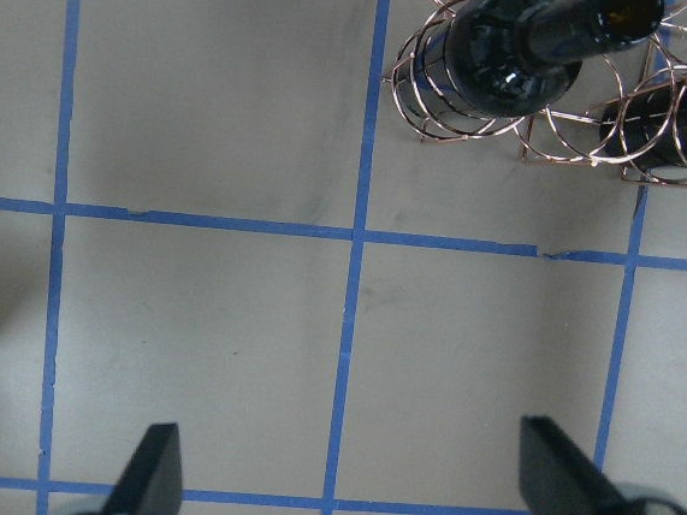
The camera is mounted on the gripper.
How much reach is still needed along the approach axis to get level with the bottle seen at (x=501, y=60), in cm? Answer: It's 12.2 cm.
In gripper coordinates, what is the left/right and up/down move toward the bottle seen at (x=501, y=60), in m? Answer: The gripper should go 0.083 m to the right and 0.128 m up.
